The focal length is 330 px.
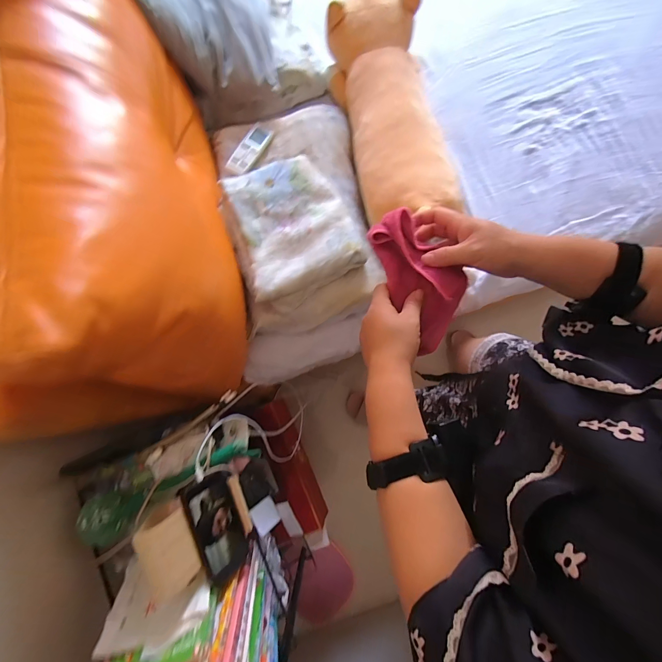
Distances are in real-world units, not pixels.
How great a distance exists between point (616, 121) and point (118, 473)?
4.778 ft

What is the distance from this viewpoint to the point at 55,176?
39.3 cm

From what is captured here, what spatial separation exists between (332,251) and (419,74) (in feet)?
2.15

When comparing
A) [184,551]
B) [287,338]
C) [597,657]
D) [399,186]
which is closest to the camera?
[597,657]

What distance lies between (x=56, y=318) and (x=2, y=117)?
294 millimetres

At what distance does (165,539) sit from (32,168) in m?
0.51

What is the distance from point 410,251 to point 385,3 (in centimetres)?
84.9

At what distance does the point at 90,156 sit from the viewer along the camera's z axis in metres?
0.42

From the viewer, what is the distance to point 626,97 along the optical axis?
88.9 cm

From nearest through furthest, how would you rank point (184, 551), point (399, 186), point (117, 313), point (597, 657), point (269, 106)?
point (597, 657)
point (117, 313)
point (184, 551)
point (399, 186)
point (269, 106)

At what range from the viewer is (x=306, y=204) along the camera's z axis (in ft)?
2.42

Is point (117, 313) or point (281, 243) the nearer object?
point (117, 313)

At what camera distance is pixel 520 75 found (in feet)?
3.04

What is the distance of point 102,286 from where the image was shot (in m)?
0.36

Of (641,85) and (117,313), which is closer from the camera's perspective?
(117,313)

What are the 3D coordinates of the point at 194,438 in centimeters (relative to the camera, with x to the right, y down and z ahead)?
(-24.2, 19.1, 58.4)

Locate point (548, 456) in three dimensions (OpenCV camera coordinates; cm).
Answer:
(15.9, 9.1, 23.9)

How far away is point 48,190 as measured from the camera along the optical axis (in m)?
0.39

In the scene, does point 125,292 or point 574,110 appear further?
point 574,110

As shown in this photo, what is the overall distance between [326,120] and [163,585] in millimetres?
976

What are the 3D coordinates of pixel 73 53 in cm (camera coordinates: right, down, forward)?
(-37.8, -40.9, 48.3)

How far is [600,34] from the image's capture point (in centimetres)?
93.0

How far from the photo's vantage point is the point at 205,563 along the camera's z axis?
49.2 centimetres
